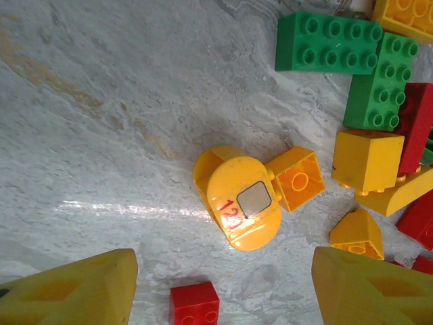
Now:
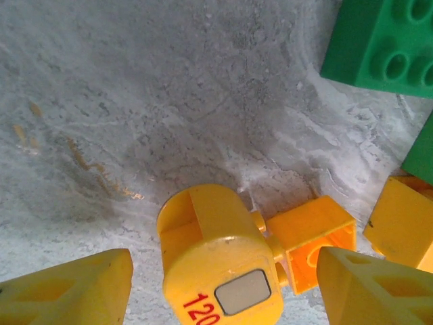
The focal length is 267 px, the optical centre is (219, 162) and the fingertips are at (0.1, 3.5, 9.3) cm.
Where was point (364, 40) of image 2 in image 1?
[291, 46]
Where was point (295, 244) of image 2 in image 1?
[281, 170]
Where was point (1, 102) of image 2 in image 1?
[106, 104]
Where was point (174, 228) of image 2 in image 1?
[204, 174]
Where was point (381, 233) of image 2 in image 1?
[341, 171]
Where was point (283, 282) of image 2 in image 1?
[278, 196]
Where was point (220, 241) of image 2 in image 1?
[235, 160]
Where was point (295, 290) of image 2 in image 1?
[289, 209]
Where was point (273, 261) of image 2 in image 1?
[269, 178]
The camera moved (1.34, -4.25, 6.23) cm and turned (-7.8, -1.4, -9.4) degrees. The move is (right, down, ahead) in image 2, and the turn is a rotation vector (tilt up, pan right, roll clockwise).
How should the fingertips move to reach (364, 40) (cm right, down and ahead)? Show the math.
Match in image 1: (291, 46)
Lens distortion: small
With the camera's turn undone = (291, 46) rotated by (7.8, 1.4, 9.4) degrees = (326, 14)
Shift in x = 326 - 364 = -38 px
Pixels from centre = 326 - 219 = 107 px
Depth = (focal length * move right - pixels from centre * move ahead) / shift = (267 * 1.34 - 107 * 6.23) / (-38) = (357.78 - 666.61) / (-38) = -308.83 / (-38) = 8.1 cm
Right of the camera = (x - centre x) * depth / focal length = (364 - 219) * 8.1 / 267 = 4.4 cm
Down from the camera = (y - centre y) * depth / focal length = (40 - 162) * 8.1 / 267 = -3.7 cm
Offset = (right, down, depth) - fingertips = (4.4, -3.7, 8.1) - (0.1, 3.5, 9.3) = (4.3, -7.2, -1.2) cm
Would the fingertips close on that exact spot? no
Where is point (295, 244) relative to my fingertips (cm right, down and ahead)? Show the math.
Match in image 1: (281, 170)
Lens distortion: small
With the camera's turn undone = (281, 170) rotated by (7.8, 1.4, 9.4) degrees = (289, 144)
Shift in y = 144 - 244 = -100 px
Pixels from centre = 144 - 162 = -18 px
Depth = (focal length * move down - pixels from centre * move ahead) / shift = (267 * (-4.25) - (-18) * 6.23) / (-100) = (-1134.75 - (-112.14)) / (-100) = -1022.61 / (-100) = 10.2 cm
Right of the camera = (x - centre x) * depth / focal length = (295 - 219) * 10.2 / 267 = 2.9 cm
Down from the camera = (y - centre y) * depth / focal length = (244 - 162) * 10.2 / 267 = 3.1 cm
Offset = (right, down, depth) - fingertips = (2.9, 3.1, 10.2) - (0.1, 3.5, 9.3) = (2.8, -0.4, 0.9) cm
Would the fingertips close on that exact spot? maybe
